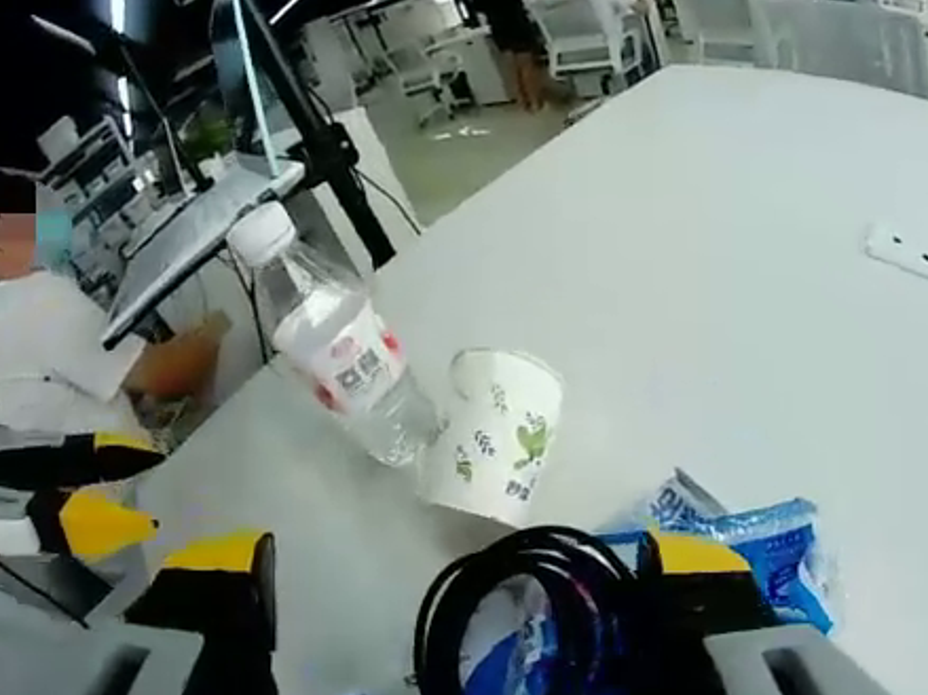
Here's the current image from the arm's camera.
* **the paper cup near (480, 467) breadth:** 5.1 cm
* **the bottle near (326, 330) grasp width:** 5.7 cm
